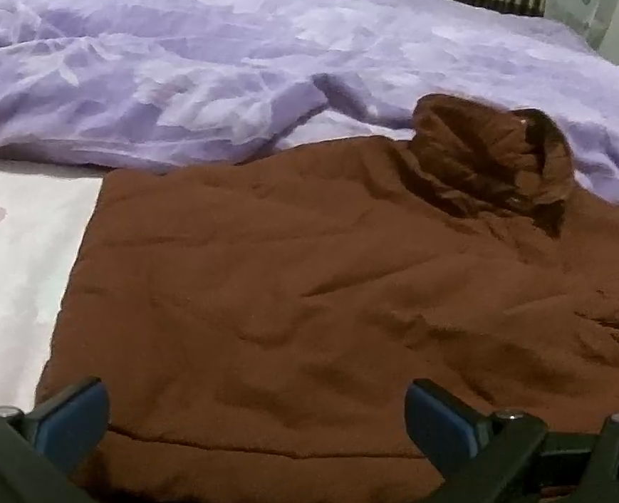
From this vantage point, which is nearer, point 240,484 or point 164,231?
point 240,484

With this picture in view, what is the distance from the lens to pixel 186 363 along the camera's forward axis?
22.5 cm

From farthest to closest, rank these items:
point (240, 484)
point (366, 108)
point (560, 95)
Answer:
1. point (560, 95)
2. point (366, 108)
3. point (240, 484)

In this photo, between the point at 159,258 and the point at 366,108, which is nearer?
the point at 159,258

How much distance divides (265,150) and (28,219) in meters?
0.202

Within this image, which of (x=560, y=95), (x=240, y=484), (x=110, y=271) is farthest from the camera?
(x=560, y=95)

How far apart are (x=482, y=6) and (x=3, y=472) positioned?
2.604m

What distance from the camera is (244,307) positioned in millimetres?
258

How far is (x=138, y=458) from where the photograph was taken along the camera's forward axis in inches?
6.98

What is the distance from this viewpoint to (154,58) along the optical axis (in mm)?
519

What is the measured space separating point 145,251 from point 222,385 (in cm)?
10.0

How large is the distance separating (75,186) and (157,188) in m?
0.104

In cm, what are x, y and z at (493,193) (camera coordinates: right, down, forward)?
(14.7, -4.6, 40.3)

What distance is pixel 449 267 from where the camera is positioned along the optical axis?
30.3cm

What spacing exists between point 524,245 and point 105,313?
299mm

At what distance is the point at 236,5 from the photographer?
0.673 m

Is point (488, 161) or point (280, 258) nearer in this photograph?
point (280, 258)

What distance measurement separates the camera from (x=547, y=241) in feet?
1.285

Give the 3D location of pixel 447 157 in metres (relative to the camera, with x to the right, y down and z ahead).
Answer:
(0.110, -0.073, 0.404)

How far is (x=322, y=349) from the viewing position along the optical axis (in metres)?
0.240

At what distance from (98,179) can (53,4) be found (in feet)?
1.121

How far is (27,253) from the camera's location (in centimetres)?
32.8

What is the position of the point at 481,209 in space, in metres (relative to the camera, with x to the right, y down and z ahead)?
(0.136, -0.033, 0.405)
